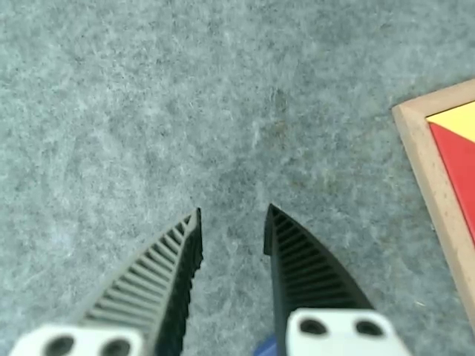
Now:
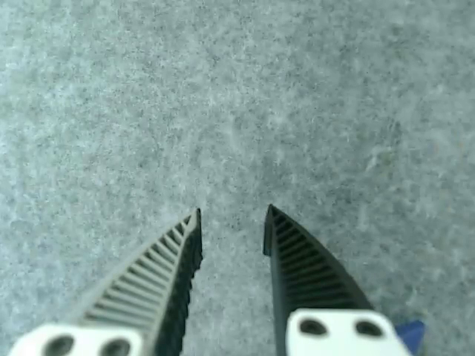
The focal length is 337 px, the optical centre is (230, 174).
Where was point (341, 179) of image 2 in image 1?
[231, 160]
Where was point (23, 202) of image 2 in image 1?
out of view
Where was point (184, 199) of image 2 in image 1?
[70, 214]
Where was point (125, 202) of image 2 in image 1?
[9, 229]
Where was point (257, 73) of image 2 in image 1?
[125, 67]
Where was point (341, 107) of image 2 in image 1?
[219, 86]
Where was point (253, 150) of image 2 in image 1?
[135, 149]
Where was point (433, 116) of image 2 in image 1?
[316, 76]
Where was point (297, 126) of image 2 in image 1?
[176, 114]
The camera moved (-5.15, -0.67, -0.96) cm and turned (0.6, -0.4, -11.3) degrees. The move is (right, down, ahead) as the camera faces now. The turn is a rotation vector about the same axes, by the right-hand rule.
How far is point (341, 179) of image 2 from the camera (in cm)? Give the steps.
Same point in image 1: (231, 160)
Lens distortion: small
With the camera's turn undone = (231, 160) rotated by (-0.6, 0.4, 11.3) degrees = (236, 164)
Shift in x = 236 - 341 = -105 px
Pixels from centre = 236 - 230 = 6 px
Depth = (focal length × move right - pixels from centre × move ahead) / shift = (337 × (-5.15) - 6 × (-0.96)) / (-105) = (-1735.55 - (-5.76)) / (-105) = -1729.79 / (-105) = 16.5 cm
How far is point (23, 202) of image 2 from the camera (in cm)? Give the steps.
Same point in image 1: out of view, so can't triangulate
Estimated depth ≈ 16.5 cm
